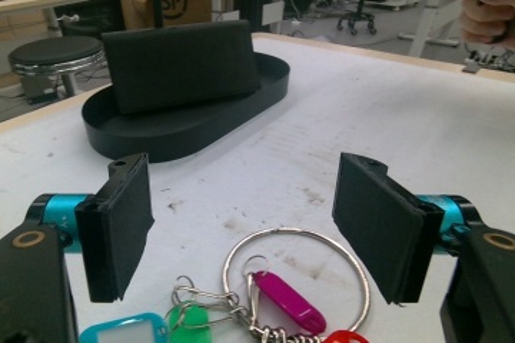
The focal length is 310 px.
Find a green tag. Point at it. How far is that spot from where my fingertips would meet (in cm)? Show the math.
Where the fingertips would meet: pixel (244, 188), depth ≈ 11.2 cm
Green tag: pixel (192, 319), depth ≈ 16.7 cm
Ahead = object depth − fingertip depth = 16.7 − 11.2 = 5.5 cm
Right of the fingertips ≈ -2.3 cm
Down from the fingertips ≈ 7.4 cm
Straight-line distance = √(ahead² + right² + down²) = √(5.5² + (-2.3)² + 7.4²) = 9.5 cm
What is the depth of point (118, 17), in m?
2.64
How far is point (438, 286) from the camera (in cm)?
18.8
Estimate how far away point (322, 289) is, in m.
0.19
